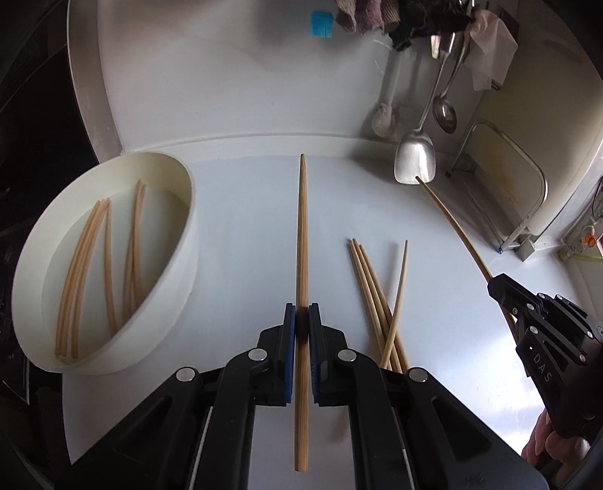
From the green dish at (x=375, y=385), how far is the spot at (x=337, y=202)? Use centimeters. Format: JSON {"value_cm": null}
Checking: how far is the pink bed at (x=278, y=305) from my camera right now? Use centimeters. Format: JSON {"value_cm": null}
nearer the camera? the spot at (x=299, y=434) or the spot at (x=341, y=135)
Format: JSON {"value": "spot at (x=299, y=434)"}
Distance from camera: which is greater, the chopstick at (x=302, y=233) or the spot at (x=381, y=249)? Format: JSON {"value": "spot at (x=381, y=249)"}
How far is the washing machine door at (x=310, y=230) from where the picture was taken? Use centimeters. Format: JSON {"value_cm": null}
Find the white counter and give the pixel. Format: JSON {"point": [245, 245]}
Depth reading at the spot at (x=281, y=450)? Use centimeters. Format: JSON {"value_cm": 14.2}
